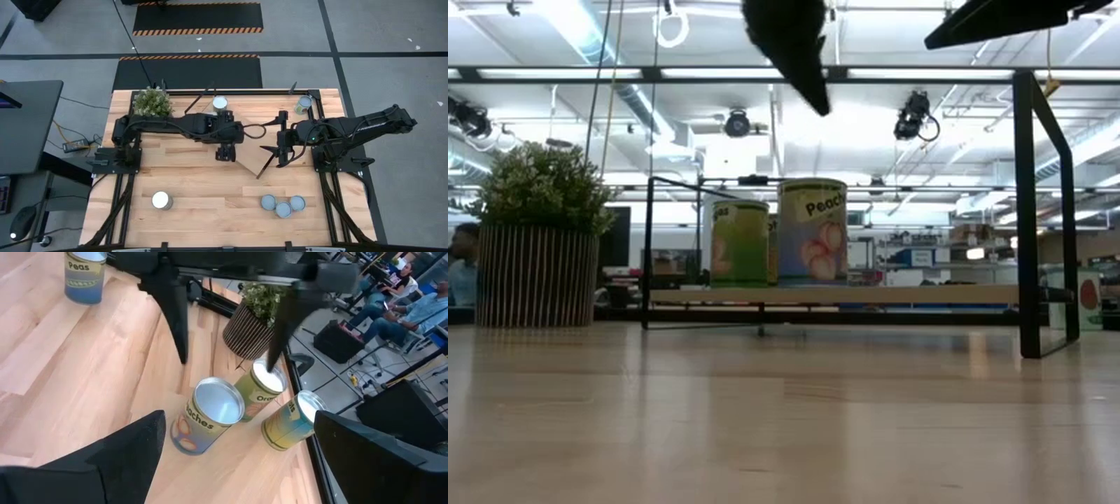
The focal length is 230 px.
Operator: How much distance separates the camera from the cans near (210, 413)?
A. 0.263 meters B. 0.174 meters
Robot: A
Operator: Left or right: where is the cans near (210, 413) relative to the jaws?
A. right B. left
Robot: B
